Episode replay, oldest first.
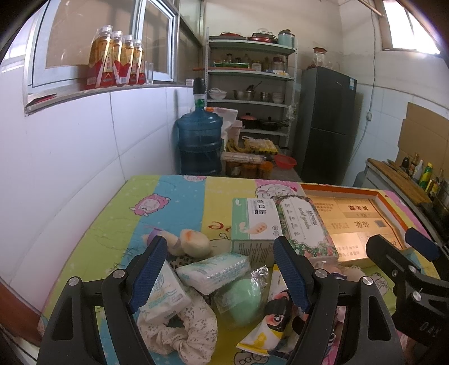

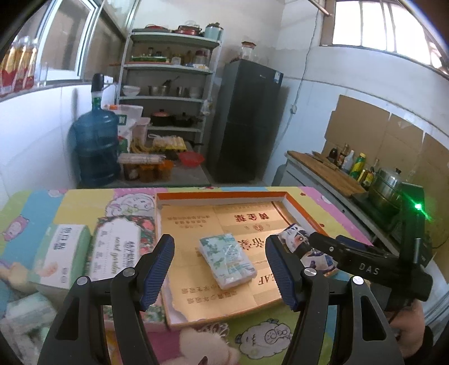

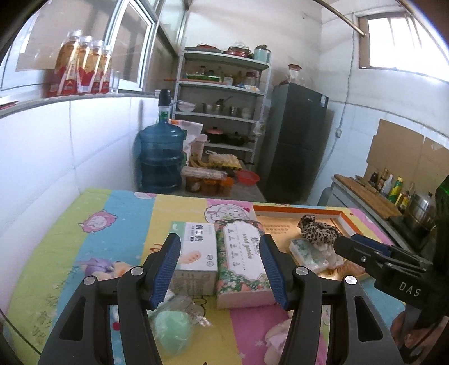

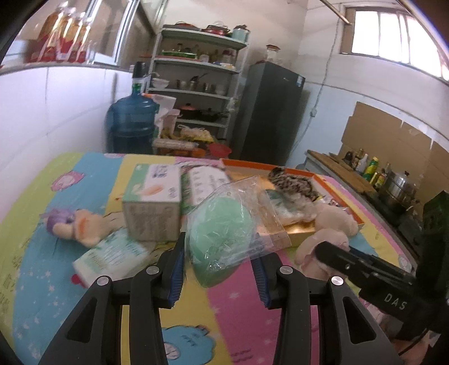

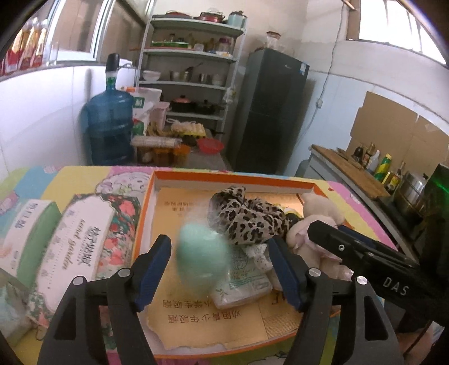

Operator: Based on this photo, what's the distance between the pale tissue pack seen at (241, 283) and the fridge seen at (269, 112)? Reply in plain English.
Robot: The distance is about 1828 mm.
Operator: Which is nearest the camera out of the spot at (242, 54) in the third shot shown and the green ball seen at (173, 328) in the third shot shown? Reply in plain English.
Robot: Going with the green ball seen at (173, 328) in the third shot shown.
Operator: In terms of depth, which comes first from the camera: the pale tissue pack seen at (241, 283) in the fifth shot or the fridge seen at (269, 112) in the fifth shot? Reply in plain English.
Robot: I'd say the pale tissue pack.
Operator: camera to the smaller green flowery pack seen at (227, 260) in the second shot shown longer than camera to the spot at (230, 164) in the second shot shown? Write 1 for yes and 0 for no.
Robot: 0
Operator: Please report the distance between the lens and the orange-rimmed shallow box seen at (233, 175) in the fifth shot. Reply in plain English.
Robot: I'd say 270 mm.
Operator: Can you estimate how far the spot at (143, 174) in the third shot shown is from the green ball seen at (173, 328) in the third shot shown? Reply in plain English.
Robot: The distance is about 952 mm.
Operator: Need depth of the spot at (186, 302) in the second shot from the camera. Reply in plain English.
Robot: Approximately 171 mm.
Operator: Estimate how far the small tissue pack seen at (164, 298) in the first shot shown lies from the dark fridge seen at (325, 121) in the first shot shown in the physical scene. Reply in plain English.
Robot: ~2066 mm
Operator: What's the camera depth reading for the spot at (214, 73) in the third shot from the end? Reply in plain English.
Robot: It's 1791 mm away.
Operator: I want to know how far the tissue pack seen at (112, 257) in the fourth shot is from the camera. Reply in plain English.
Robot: The tissue pack seen at (112, 257) in the fourth shot sits about 137 mm away.
